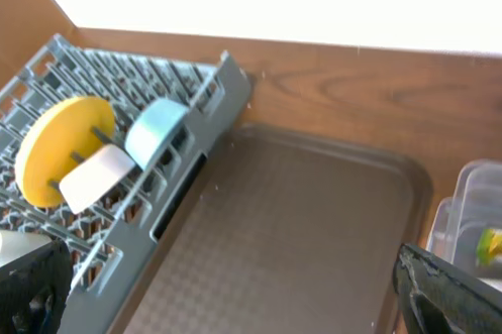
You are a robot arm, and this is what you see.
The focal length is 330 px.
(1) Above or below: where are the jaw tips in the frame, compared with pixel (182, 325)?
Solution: above
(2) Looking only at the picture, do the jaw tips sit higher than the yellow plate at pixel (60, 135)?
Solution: no
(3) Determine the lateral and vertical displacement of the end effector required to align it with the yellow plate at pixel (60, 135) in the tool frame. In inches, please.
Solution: left: 9.2 in, then down: 3.8 in
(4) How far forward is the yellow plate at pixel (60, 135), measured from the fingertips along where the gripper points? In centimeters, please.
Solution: about 34.2 cm
